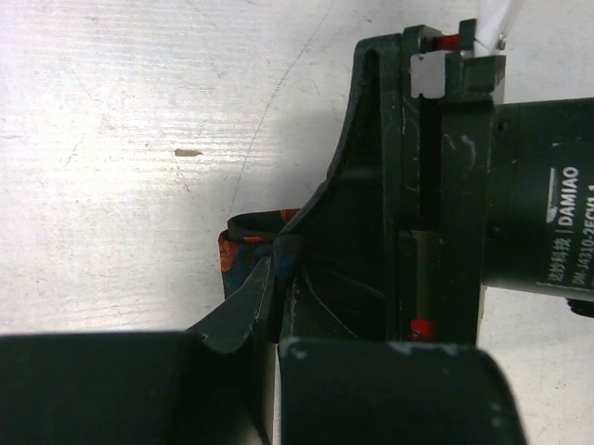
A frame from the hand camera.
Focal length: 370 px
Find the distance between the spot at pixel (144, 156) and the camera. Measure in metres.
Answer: 0.172 metres from the camera.
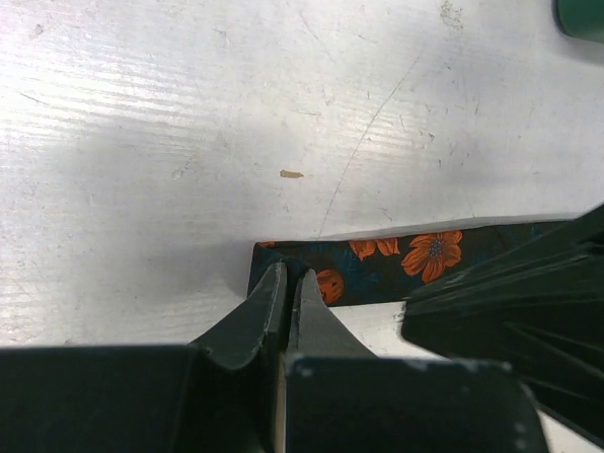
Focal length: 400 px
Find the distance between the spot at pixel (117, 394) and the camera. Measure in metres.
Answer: 0.031 metres from the camera.
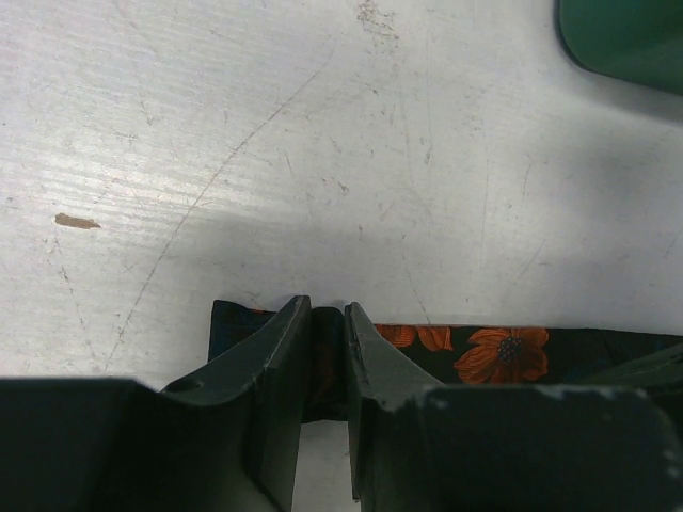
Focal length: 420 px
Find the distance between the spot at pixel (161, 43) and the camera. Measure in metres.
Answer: 0.138 metres from the camera.
